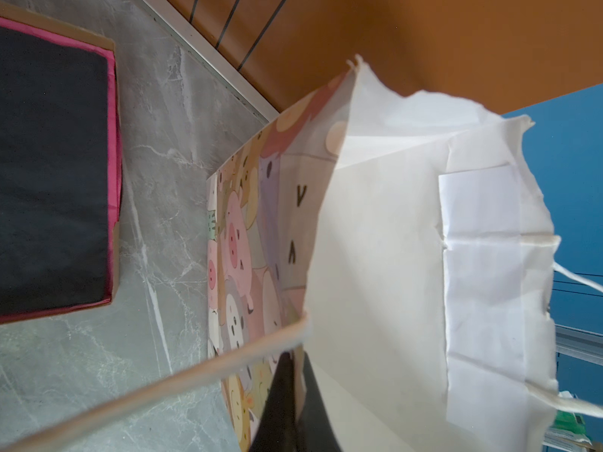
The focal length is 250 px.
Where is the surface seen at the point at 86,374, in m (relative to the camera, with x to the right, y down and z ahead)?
(-0.205, 0.133, 0.239)

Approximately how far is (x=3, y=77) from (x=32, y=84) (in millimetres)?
15

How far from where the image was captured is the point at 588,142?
0.234 m

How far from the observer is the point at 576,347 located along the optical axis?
54.5 centimetres

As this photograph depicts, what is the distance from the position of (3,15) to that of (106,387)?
30.1cm

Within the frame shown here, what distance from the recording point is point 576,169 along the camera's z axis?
0.260m

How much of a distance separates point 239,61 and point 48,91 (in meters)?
0.207

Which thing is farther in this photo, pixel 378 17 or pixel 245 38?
pixel 245 38

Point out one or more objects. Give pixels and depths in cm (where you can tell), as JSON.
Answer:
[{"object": "black napkin", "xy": [19, 164], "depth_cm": 18.3}, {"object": "open patterned paper bag", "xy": [380, 243]}]

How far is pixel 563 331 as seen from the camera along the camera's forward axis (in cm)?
56.2

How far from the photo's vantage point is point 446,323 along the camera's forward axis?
0.194 m

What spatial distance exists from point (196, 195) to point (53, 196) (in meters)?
0.123

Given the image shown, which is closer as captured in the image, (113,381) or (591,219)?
(113,381)

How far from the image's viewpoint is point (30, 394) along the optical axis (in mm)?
218

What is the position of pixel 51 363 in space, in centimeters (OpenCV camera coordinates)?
(-22.6, 11.7, 22.5)

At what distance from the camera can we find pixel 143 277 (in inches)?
10.40

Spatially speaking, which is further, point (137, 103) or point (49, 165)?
point (137, 103)

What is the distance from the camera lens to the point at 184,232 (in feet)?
0.938
